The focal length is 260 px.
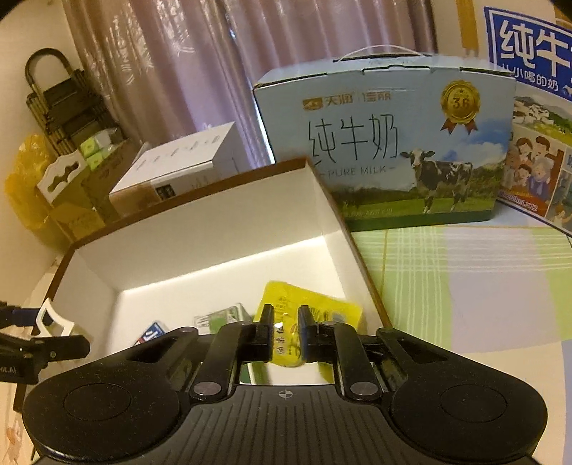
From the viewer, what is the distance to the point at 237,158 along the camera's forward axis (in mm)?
360

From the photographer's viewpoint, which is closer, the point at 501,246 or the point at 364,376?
the point at 364,376

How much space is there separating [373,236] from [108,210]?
0.99m

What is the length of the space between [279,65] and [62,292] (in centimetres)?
120.1

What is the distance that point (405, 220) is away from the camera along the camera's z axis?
12.38 inches

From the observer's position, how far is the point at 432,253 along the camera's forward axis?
286 millimetres

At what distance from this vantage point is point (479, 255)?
10.30 inches

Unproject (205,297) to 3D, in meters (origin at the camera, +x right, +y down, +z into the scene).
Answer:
(-0.102, 0.063, 0.325)

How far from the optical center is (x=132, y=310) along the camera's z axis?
33.8 centimetres

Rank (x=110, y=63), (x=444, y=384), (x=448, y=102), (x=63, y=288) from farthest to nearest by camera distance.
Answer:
(x=110, y=63) → (x=63, y=288) → (x=448, y=102) → (x=444, y=384)

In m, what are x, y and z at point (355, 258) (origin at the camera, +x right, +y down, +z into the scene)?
(0.046, 0.007, 0.170)

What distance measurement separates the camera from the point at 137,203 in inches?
13.03

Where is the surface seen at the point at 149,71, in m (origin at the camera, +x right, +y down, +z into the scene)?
(-0.737, -0.958, 1.083)

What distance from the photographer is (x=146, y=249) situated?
1.047 feet

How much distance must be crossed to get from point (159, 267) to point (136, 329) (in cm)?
9.4

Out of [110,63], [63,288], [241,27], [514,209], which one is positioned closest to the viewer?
[63,288]

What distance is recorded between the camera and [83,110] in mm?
1170

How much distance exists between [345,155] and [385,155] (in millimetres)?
43

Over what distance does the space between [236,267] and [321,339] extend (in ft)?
0.88

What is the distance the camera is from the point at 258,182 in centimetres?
28.1

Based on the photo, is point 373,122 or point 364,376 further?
point 373,122

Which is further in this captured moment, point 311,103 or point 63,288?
point 63,288

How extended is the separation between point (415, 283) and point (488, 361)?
0.392ft
